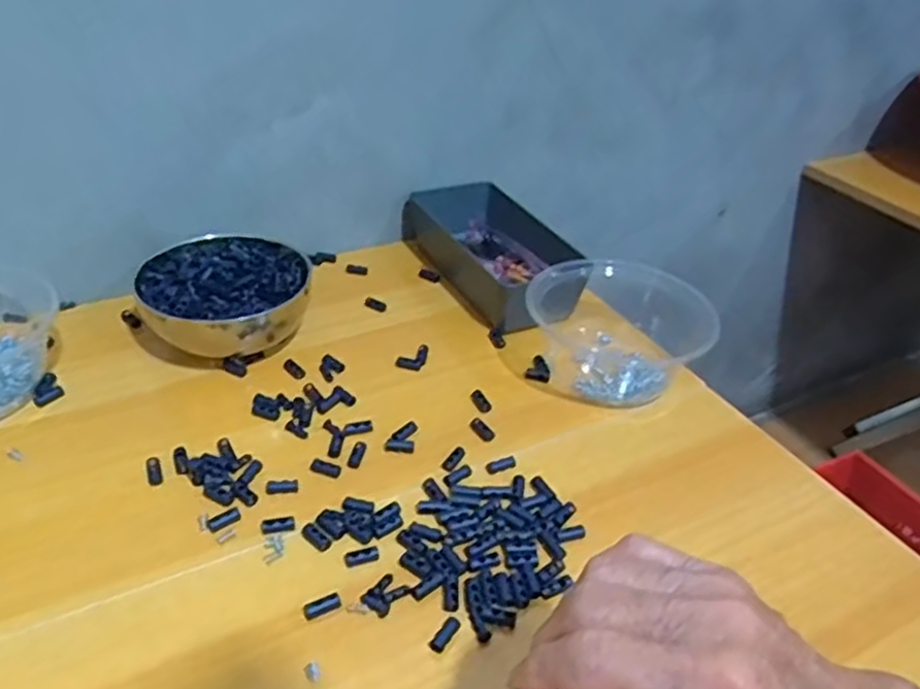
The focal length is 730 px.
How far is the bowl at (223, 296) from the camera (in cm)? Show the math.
Opposite edges: (133, 296), (309, 296)
Physical span ~ 13.5 cm
Apparent span = 309 - 133 = 176 px
Depth = focal length * physical span / apparent span = 730 * 13.5 / 176 = 56.0 cm
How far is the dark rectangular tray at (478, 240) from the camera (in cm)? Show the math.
Opposite edges: (401, 217), (536, 324)
Physical span ~ 15.4 cm
Apparent span = sqrt((536 - 401)**2 + (324 - 217)**2) = 172 px
Depth = focal length * physical span / apparent span = 730 * 15.4 / 172 = 65.4 cm
